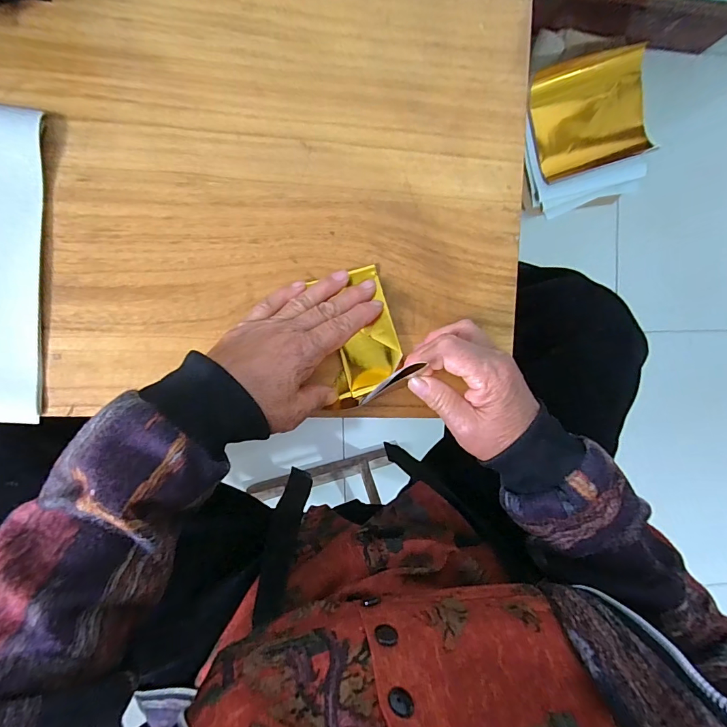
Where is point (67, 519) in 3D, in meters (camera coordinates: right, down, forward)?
(-0.158, 0.084, 0.211)

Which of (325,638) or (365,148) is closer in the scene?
(325,638)

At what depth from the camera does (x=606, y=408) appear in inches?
16.10

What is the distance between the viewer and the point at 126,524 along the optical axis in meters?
0.207

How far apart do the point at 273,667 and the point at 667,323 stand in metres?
1.569

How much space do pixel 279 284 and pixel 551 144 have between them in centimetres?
76.1

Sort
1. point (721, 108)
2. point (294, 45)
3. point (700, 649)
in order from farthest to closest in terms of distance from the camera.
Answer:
1. point (721, 108)
2. point (294, 45)
3. point (700, 649)

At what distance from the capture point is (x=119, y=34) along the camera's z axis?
301mm

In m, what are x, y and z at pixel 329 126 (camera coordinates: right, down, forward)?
(-0.027, -0.185, 0.325)

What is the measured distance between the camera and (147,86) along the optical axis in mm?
306

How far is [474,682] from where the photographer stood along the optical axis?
0.196 m

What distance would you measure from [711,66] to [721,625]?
1.221 m

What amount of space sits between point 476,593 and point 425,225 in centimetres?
27.2

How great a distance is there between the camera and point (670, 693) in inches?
6.62

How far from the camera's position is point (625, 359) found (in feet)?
1.300

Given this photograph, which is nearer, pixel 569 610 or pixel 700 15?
pixel 569 610

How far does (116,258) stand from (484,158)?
303 millimetres

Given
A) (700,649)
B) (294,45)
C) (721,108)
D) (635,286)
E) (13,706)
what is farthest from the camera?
(635,286)

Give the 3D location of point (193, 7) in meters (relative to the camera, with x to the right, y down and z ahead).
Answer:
(-0.126, -0.262, 0.308)

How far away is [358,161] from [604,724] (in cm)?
37.1

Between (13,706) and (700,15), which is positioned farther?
(700,15)

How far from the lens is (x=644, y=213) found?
1296 millimetres

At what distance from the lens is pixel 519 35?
1.120 ft
